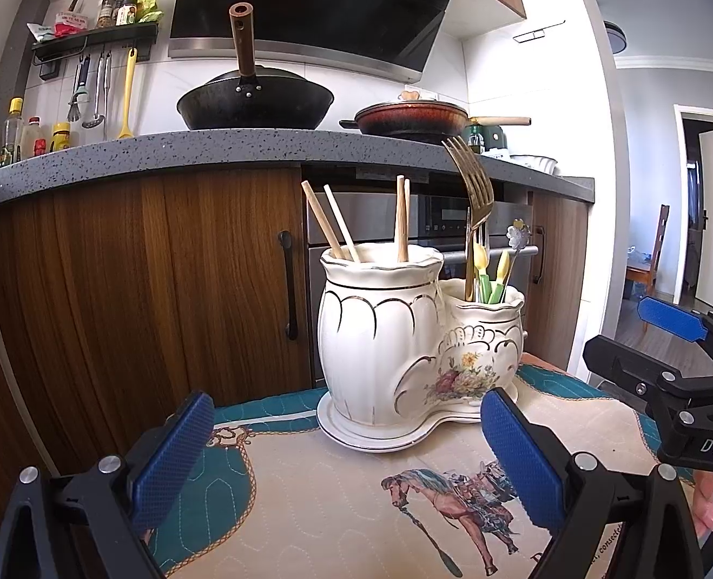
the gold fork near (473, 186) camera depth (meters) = 0.188
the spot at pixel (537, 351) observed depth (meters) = 0.904
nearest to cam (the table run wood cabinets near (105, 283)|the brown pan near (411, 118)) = table run wood cabinets
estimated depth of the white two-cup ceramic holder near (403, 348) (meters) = 0.203
